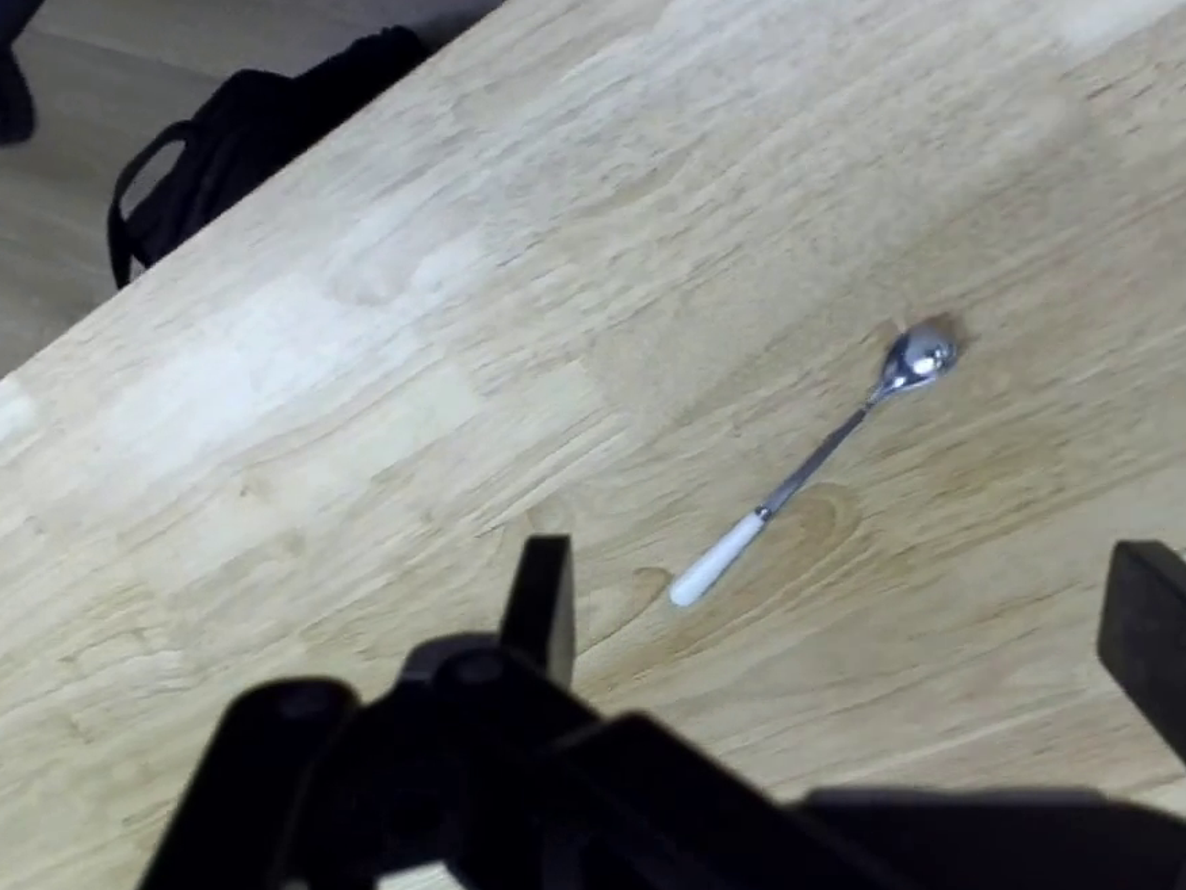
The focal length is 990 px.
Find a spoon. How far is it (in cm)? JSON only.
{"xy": [921, 352], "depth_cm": 40.4}
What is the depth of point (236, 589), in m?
0.530
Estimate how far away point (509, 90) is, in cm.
41.6
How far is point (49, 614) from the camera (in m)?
0.564
